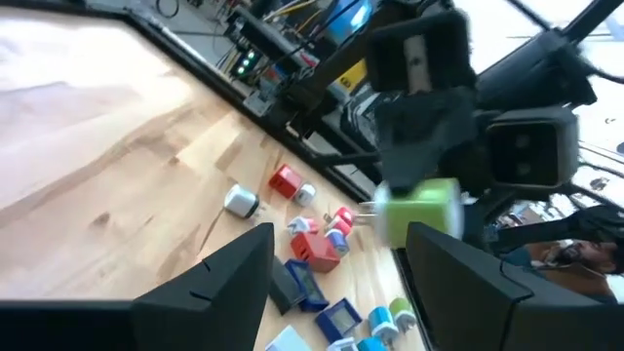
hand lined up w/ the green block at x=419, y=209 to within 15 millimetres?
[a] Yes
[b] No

b

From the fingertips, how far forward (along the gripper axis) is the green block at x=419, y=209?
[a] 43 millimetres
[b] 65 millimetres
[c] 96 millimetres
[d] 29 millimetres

d

